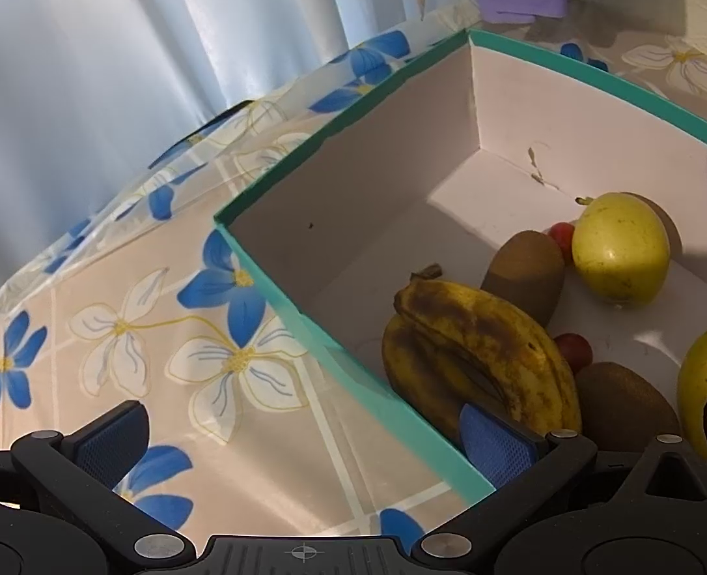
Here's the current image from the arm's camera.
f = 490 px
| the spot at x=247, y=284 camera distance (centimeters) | 34.9 |
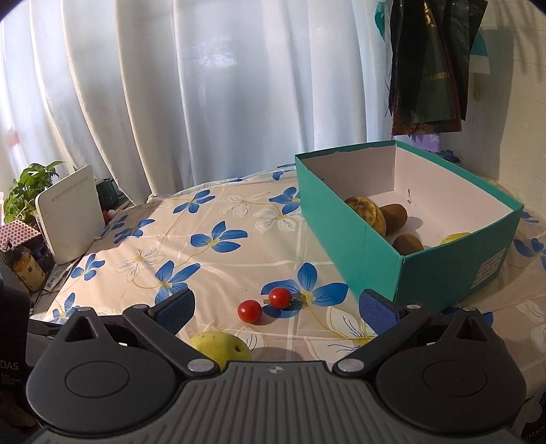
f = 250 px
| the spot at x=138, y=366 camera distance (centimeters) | 5.0 |
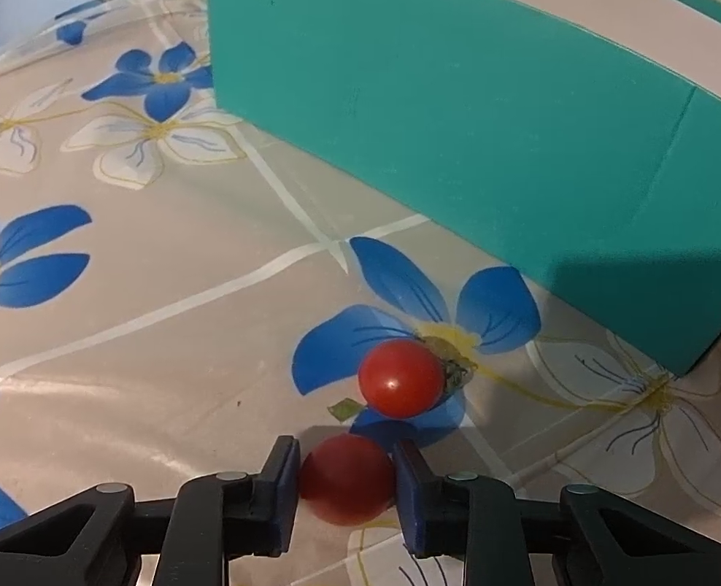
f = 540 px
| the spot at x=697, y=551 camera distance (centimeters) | 6.5 |
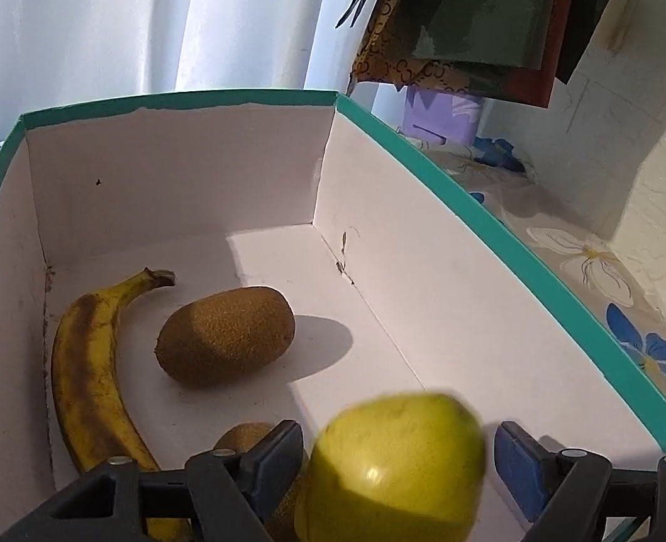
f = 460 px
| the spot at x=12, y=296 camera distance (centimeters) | 18.2 |
